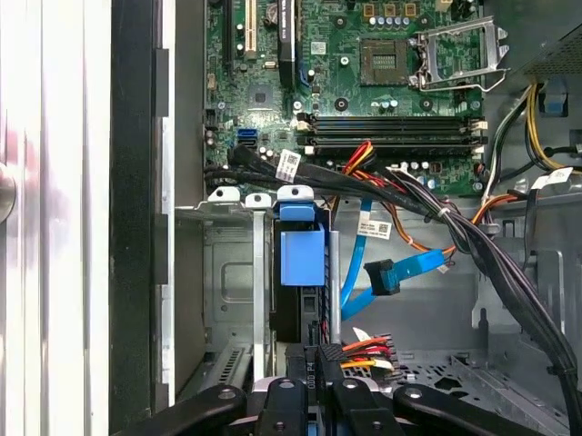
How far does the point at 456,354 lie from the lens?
0.324 metres

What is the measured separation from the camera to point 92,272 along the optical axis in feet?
1.098

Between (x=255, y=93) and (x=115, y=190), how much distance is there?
0.195 meters

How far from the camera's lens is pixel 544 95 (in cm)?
32.6

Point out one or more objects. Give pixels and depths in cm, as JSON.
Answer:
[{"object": "disk", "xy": [302, 258], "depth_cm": 17.3}]

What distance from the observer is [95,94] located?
0.338m

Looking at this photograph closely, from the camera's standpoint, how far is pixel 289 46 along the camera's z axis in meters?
0.250

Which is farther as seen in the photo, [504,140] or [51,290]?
[51,290]

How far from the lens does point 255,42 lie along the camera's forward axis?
30.6cm

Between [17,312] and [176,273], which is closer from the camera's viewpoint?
[176,273]

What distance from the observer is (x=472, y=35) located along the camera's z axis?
12.44 inches

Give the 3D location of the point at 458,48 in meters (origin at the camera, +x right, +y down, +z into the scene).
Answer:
(0.151, -0.154, 0.318)

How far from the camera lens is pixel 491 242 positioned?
0.238 m

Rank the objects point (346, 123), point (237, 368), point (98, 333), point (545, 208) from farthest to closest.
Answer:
point (98, 333)
point (346, 123)
point (237, 368)
point (545, 208)

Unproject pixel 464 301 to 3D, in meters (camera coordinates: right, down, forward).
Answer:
(0.160, 0.072, 0.328)

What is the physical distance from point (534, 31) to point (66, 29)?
1.313 feet

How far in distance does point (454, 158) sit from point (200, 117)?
0.731 ft

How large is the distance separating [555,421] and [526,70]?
0.249m
